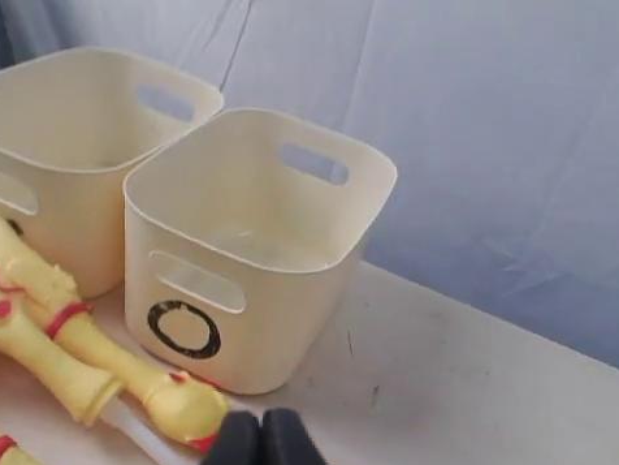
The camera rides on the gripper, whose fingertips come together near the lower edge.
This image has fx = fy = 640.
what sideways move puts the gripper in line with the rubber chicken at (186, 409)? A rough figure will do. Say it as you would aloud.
forty-nine millimetres left
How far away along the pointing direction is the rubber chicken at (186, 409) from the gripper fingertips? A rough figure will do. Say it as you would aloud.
three hundred two millimetres
